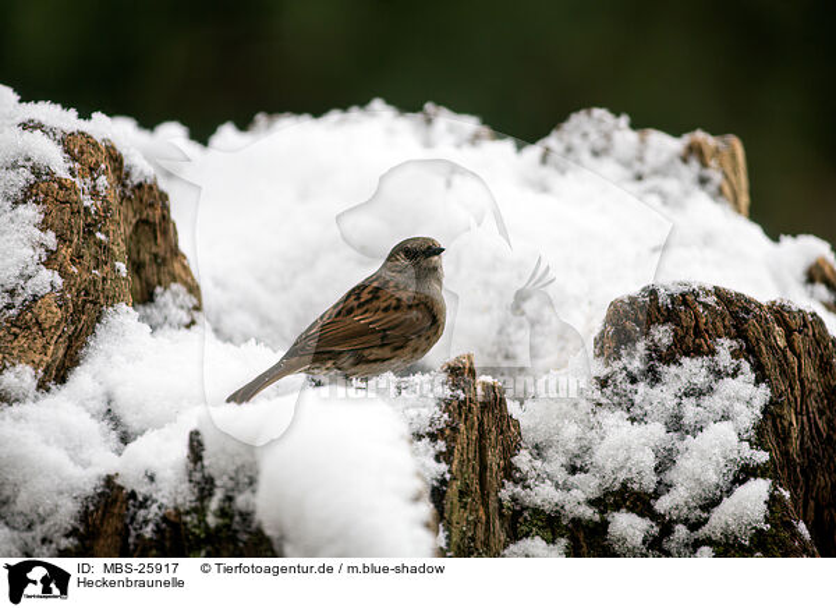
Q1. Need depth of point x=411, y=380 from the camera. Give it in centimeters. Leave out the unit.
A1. 57.8

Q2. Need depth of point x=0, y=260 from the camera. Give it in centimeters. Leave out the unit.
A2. 58.3

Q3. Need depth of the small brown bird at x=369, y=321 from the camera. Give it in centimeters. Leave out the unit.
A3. 56.5

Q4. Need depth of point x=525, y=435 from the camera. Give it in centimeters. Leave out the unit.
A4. 59.6

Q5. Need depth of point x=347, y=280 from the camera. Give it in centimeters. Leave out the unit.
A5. 59.3

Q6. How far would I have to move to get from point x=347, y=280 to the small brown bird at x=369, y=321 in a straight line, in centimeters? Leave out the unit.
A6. 3.8

